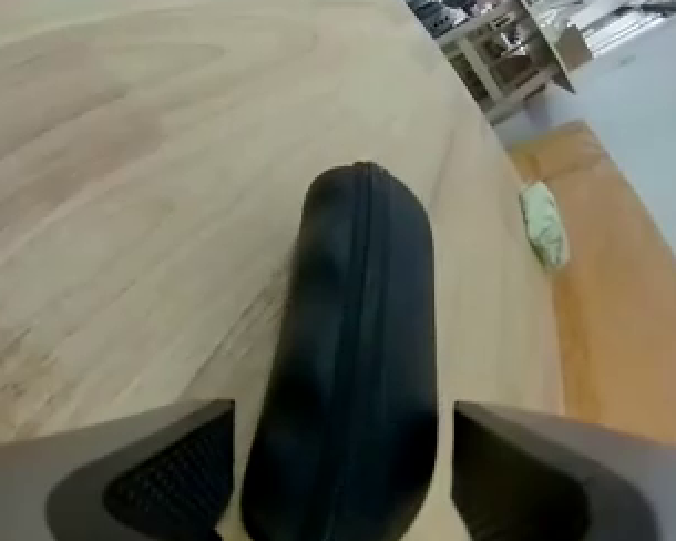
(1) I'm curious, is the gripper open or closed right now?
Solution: It's open.
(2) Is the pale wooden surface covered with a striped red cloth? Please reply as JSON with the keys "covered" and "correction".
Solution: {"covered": false, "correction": "There is no striped red cloth; the pale wood-grain surface is bare around the dark object."}
(3) What's the distance to the case at column 349, row 346 from the camera position? No need to be exact. Spell it out.
Solution: one hundred four millimetres
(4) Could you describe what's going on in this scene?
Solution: A long, dark case with rounded ends rests on a pale wood-grain surface, with the two jaws of a gripper on either side of it. Beyond the surface there is an orange-brown area with a small pale green item on it, and some cluttered shelving or furniture stands in the far corner.
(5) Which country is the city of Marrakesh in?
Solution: Marrakesh is in Morocco.
(6) More than 95 millimetres between the camera and pixel column 351, row 145? True or false?
Solution: true
